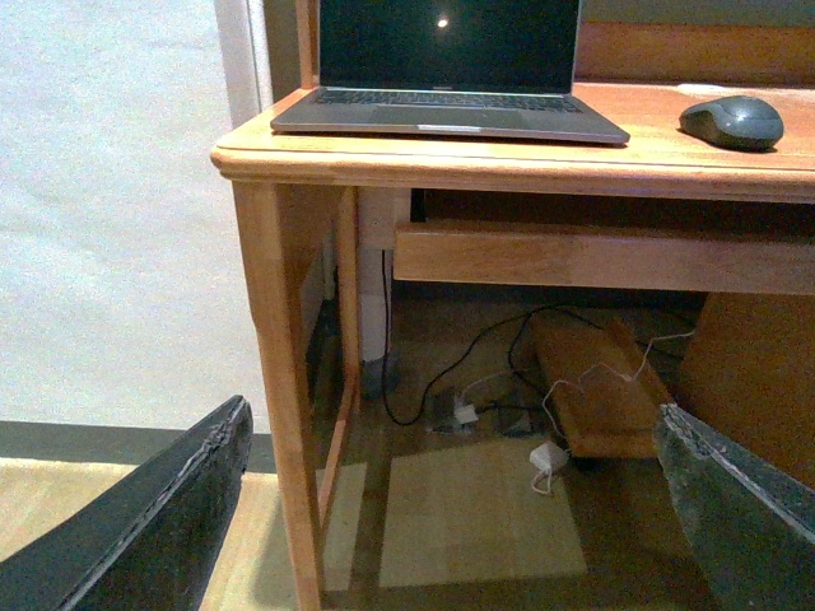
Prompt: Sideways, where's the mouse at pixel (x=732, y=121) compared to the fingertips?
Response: 25.5 cm right.

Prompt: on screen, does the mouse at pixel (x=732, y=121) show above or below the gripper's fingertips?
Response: The mouse at pixel (x=732, y=121) appears above the gripper's fingertips in the image.

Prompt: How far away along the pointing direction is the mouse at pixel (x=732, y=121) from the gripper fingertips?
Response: 35.2 cm from the fingertips.

